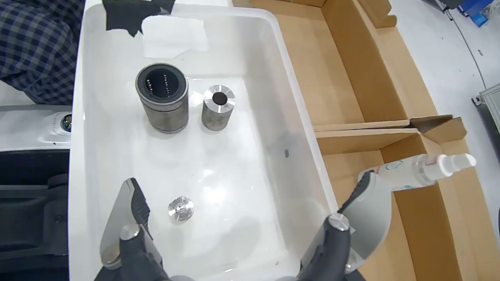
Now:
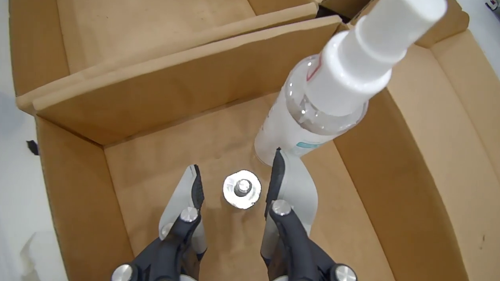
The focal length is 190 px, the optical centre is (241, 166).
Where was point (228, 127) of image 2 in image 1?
[343, 165]
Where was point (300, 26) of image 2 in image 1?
[403, 131]
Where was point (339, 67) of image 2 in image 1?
[442, 166]
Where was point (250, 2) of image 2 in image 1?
[356, 94]
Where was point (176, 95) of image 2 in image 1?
[338, 145]
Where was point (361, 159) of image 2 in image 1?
[408, 199]
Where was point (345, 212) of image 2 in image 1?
[394, 227]
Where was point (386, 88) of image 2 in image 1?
[432, 169]
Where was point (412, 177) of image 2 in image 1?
[436, 212]
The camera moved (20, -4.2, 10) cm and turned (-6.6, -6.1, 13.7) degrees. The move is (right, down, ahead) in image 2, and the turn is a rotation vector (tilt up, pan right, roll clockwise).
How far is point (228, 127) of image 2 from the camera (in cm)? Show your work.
Match in image 1: (343, 165)
Lens distortion: small
With the camera's turn undone = (343, 165) rotated by (6.6, 6.1, -13.7) degrees = (366, 114)
Shift in x = 366 - 228 = 138 px
Pixels from centre = 366 - 241 = 125 px
Depth = (focal length × move right - pixels from centre × move ahead) / shift = (190 × 20 - 125 × 10) / 138 = (3800 - 1250) / 138 = 2550 / 138 = 18.5 cm
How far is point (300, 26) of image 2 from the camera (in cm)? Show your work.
Match in image 1: (403, 131)
Lens distortion: too large to triangulate
Depth ≈ 12.5 cm
